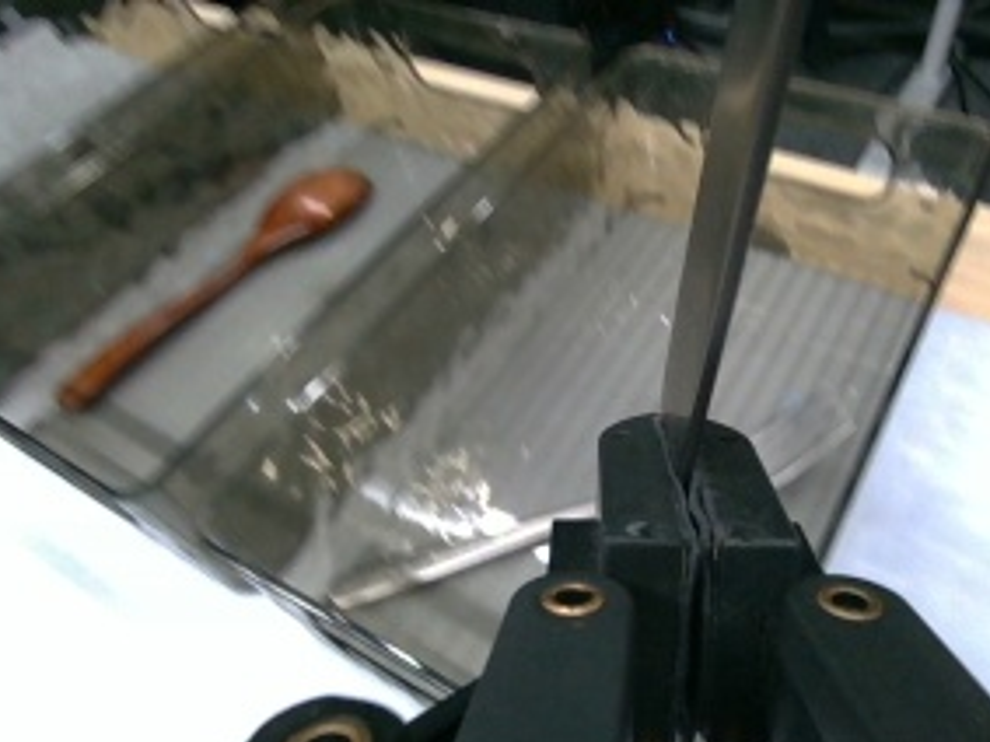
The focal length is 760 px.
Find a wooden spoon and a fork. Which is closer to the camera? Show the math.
Wooden spoon: at (225, 285), depth ≈ 36.5 cm
Fork: at (463, 565), depth ≈ 27.2 cm
Compare the depths: 27.2 < 36.5
Closer to the camera: fork
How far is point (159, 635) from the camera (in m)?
0.27
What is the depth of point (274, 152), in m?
0.41
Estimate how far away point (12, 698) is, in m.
0.26
